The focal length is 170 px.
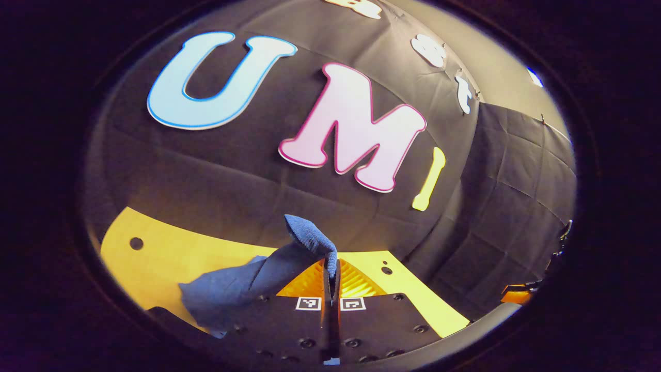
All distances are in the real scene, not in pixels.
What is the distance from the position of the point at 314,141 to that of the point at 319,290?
1.064 ft

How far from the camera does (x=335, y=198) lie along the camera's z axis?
0.432m

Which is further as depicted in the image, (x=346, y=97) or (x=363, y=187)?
(x=363, y=187)

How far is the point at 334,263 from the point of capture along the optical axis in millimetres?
123

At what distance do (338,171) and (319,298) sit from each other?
13.67 inches

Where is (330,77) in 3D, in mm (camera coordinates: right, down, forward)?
(-1, -284, 288)

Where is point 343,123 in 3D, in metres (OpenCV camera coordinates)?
(0.029, -0.172, 0.349)

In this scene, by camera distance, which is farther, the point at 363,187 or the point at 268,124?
the point at 363,187

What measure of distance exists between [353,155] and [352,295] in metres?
0.360

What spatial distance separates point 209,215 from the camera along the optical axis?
0.349m

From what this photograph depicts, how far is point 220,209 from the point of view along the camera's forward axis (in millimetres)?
350

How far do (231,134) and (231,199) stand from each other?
17.4cm

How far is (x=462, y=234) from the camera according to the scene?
25.26 inches

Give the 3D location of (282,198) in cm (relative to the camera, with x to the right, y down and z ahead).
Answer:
(-11.5, 2.4, 38.1)

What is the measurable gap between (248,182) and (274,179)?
0.208 feet

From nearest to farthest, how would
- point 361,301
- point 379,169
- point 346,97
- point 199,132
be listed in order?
point 361,301, point 199,132, point 346,97, point 379,169

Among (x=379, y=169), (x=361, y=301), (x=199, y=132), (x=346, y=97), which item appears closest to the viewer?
(x=361, y=301)

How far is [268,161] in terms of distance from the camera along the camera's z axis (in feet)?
1.097

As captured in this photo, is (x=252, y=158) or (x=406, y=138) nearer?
(x=252, y=158)

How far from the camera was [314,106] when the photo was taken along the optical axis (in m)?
0.313

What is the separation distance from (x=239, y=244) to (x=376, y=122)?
55.2 cm

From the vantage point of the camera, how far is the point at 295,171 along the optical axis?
363mm

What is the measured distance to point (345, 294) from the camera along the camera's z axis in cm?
7.8
